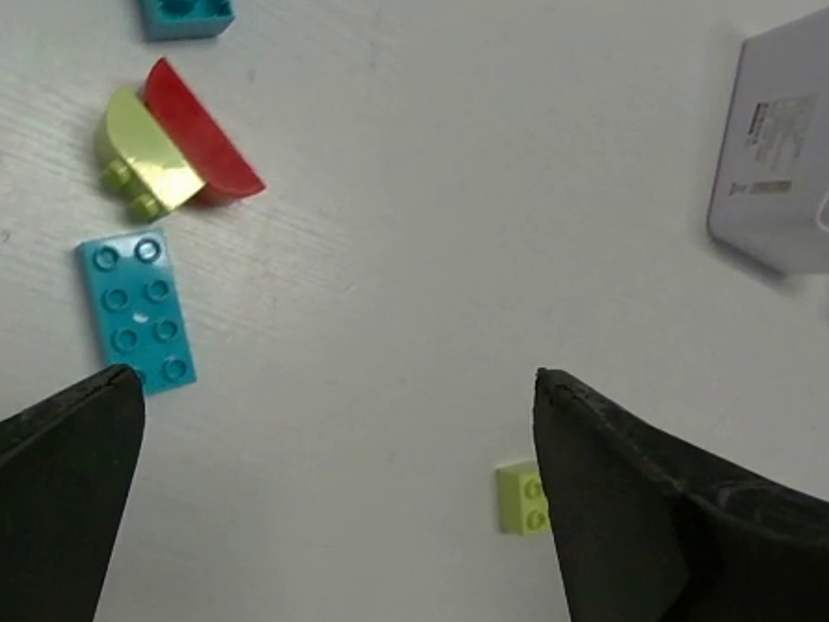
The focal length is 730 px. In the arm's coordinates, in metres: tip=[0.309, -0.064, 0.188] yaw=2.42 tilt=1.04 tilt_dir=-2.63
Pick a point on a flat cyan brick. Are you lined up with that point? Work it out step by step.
Flat cyan brick: pixel (138, 311)
Going straight down, the gripper lands at: (153, 368)
Gap right in the image ≈ -0.006 m
Gap up in the image ≈ 0.022 m
Image right, in the arm's axes = (cos(yaw), sin(yaw)) = (cos(2.42), sin(2.42)) = (-0.751, 0.661)
Image up, in the arm's axes = (-sin(yaw), cos(yaw)) = (-0.661, -0.751)
Move = gap right * image right + gap up * image up = -0.006 * (-0.751, 0.661) + 0.022 * (-0.661, -0.751) = (-0.010, -0.020) m
New position = tip + move = (0.309, -0.064) + (-0.010, -0.020) = (0.299, -0.084) m
Length of the move = sqrt((-0.010)^2 + (-0.020)^2) = 0.022 m
Lined up (within 0.02 m)? 0.022 >= 0.02, so no
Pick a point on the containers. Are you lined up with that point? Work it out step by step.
Containers: pixel (776, 156)
Going straight down, the gripper lands at: (153, 368)
Gap right in the image ≈ 0.355 m
Gap up in the image ≈ 0.122 m
Image right, in the arm's axes = (cos(yaw), sin(yaw)) = (cos(2.42), sin(2.42)) = (-0.751, 0.661)
Image up, in the arm's axes = (-sin(yaw), cos(yaw)) = (-0.661, -0.751)
Move = gap right * image right + gap up * image up = 0.355 * (-0.751, 0.661) + 0.122 * (-0.661, -0.751) = (-0.347, 0.143) m
New position = tip + move = (0.309, -0.064) + (-0.347, 0.143) = (-0.038, 0.079) m
Length of the move = sqrt((-0.347)^2 + 0.143^2) = 0.375 m
Lined up (within 0.02 m)? 0.375 >= 0.02, so no
